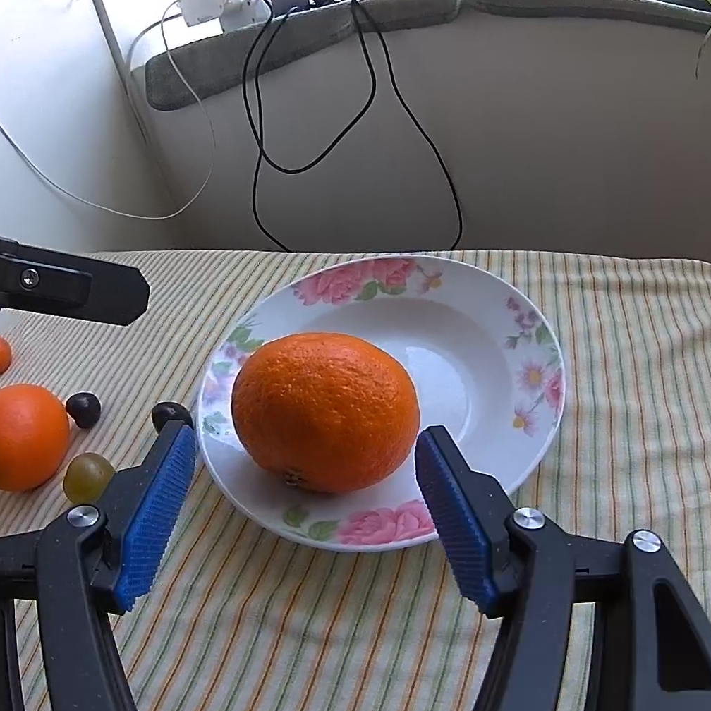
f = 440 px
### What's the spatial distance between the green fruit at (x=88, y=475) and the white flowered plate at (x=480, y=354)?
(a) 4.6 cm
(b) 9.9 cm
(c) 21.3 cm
c

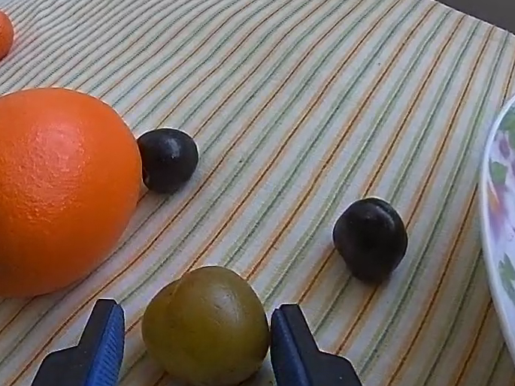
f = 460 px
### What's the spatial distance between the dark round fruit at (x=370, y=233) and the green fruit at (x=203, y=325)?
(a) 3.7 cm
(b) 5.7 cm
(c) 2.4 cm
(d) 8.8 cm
b

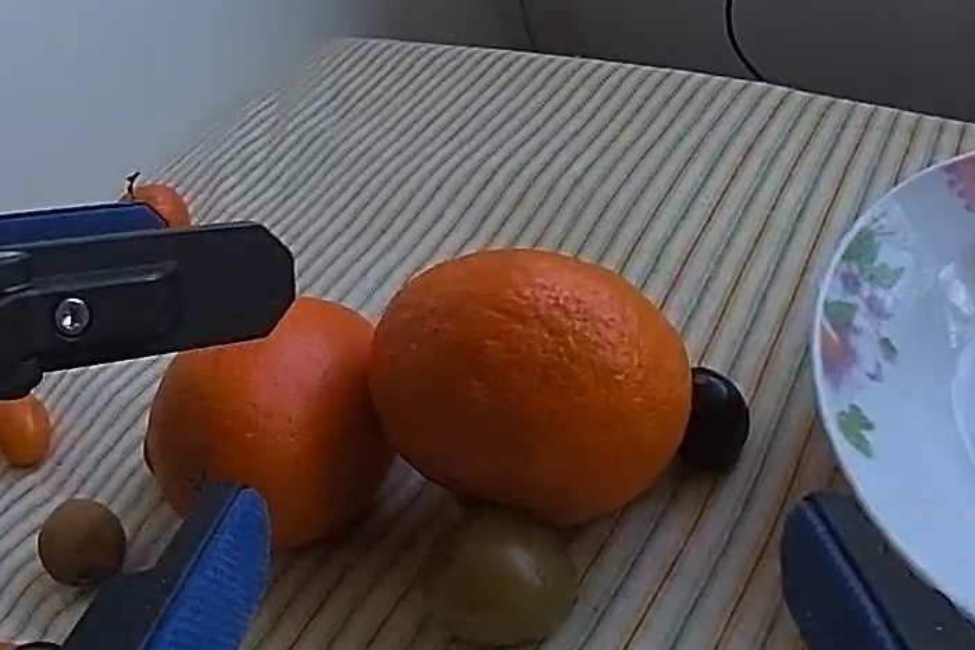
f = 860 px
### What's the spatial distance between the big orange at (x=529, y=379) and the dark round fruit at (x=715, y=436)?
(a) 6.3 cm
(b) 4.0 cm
a

